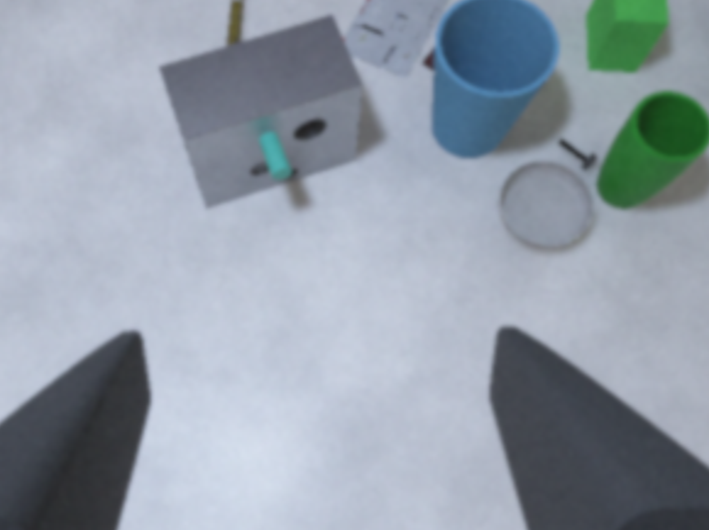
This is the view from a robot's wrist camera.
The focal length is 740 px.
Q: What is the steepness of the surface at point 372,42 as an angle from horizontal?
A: 0°
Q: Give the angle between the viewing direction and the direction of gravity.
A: 22°
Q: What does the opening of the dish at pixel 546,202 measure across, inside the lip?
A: 5.8 cm
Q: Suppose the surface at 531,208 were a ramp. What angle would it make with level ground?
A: 0°
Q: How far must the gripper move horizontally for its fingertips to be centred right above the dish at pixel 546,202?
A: 23.1 cm
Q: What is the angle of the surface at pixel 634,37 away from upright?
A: 0°
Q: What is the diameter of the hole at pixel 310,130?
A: 2.1 cm
